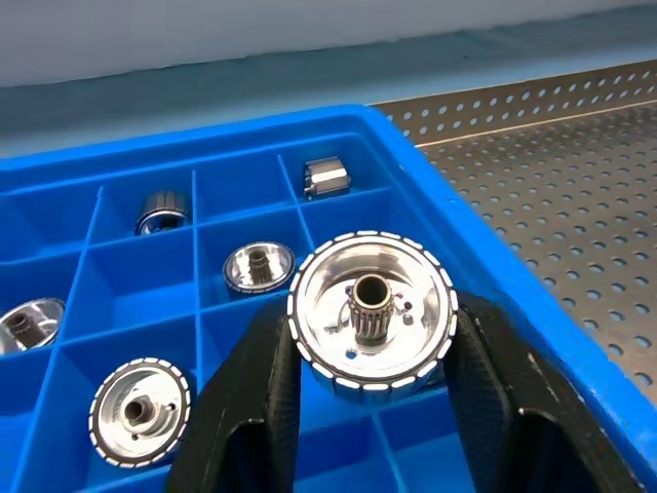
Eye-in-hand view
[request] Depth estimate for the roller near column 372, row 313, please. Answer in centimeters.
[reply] 8.5 cm
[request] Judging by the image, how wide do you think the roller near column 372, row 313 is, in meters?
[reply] 0.037 m
